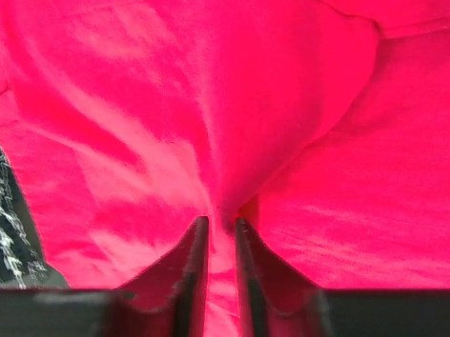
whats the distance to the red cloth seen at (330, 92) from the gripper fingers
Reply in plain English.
The fingertips are 67 mm from the red cloth.
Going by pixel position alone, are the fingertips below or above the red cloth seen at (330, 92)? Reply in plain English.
The fingertips appear below the red cloth seen at (330, 92) in the photo.
